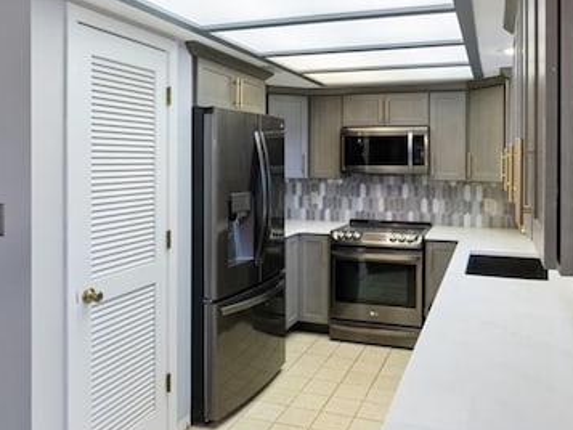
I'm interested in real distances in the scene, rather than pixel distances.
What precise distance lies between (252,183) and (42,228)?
1310 mm

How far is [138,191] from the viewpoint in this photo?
2.44 m

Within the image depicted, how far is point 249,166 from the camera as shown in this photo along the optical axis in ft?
9.86

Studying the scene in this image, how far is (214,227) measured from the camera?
2795mm

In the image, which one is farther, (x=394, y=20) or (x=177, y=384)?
(x=177, y=384)

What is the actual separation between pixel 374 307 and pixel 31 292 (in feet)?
8.80

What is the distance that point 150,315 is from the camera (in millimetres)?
2584

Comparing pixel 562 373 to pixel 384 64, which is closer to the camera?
pixel 562 373

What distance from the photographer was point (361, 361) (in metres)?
3.75

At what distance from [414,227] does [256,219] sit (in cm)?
185

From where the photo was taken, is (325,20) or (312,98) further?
(312,98)

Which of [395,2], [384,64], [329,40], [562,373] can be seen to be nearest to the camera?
[562,373]

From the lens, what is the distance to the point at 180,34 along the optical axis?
249 centimetres

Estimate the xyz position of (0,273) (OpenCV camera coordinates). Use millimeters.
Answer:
(-1104, 219, 2031)

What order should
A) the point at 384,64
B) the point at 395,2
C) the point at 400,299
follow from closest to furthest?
the point at 395,2
the point at 384,64
the point at 400,299

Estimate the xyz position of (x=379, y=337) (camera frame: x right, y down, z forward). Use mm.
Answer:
(775, 992, 4019)

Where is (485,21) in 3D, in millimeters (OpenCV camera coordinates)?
(927, -898, 2122)

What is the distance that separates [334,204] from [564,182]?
408 centimetres

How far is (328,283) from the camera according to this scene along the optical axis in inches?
164

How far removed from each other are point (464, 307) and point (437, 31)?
1.27m

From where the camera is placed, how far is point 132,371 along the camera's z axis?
2490 mm

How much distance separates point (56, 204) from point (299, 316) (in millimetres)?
2697

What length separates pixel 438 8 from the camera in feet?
6.05
